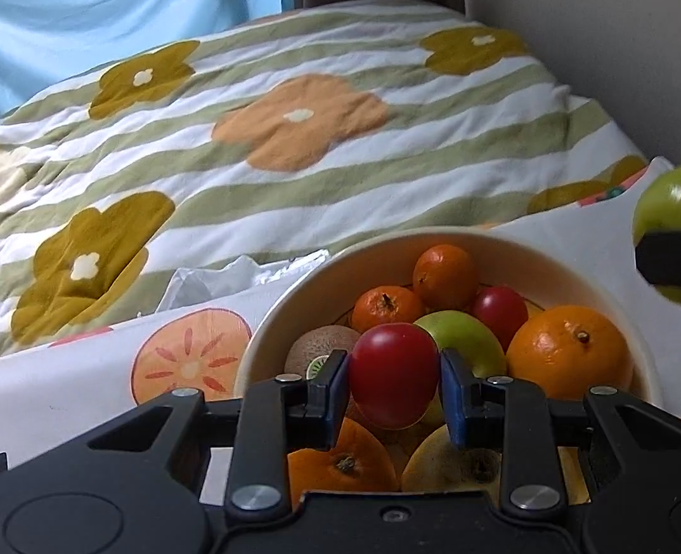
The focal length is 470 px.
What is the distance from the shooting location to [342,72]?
0.840m

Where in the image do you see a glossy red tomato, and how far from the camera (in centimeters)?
[392,372], 13.7 centimeters

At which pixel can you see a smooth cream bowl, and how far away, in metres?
(549, 283), 0.242 metres

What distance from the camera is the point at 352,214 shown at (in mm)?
598

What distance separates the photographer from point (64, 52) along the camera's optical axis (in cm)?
117.5

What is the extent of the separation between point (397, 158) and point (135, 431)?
0.617 metres

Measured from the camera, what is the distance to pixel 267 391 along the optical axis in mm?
103

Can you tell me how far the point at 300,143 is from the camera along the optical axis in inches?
27.74

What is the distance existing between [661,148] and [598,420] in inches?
35.62

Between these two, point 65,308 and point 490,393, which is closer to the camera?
point 490,393

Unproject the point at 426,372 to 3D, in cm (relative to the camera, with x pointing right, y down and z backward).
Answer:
(2.5, 2.9, -13.8)

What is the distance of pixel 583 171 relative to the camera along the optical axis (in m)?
0.575

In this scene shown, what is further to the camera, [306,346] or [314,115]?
[314,115]

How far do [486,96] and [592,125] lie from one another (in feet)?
0.618

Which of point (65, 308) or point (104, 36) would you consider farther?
point (104, 36)

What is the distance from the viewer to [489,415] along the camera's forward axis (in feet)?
0.336

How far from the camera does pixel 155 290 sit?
530mm

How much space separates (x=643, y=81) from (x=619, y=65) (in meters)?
0.071

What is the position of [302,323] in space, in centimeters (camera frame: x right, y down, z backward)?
(-2.0, 2.4, -24.7)

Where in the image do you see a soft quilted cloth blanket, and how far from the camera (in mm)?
(277, 119), 755 mm
